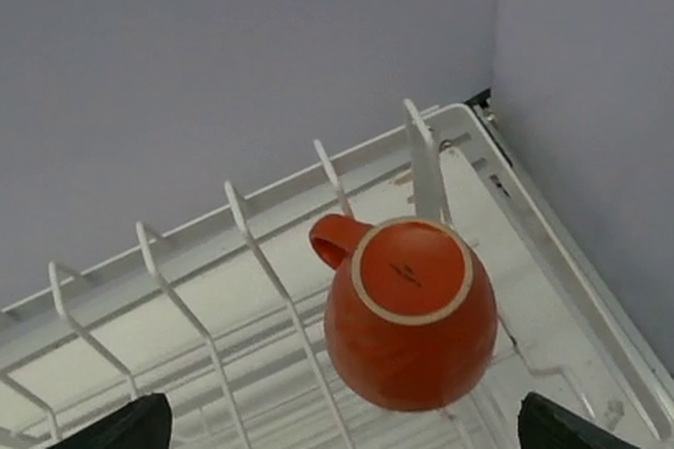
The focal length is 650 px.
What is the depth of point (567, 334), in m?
0.469
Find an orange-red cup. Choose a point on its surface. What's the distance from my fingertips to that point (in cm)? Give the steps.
Where the fingertips would meet: pixel (339, 384), depth ≈ 14.9 cm
Orange-red cup: pixel (410, 311), depth ≈ 19.7 cm
Forward = object depth − fingertip depth = 19.7 − 14.9 = 4.8 cm
Right of the fingertips ≈ 2.1 cm
Down from the fingertips ≈ -1.6 cm
Straight-line distance = √(forward² + right² + down²) = √(4.8² + 2.1² + (-1.6)²) = 5.5 cm
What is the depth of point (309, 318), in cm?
51.0
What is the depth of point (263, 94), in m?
0.453
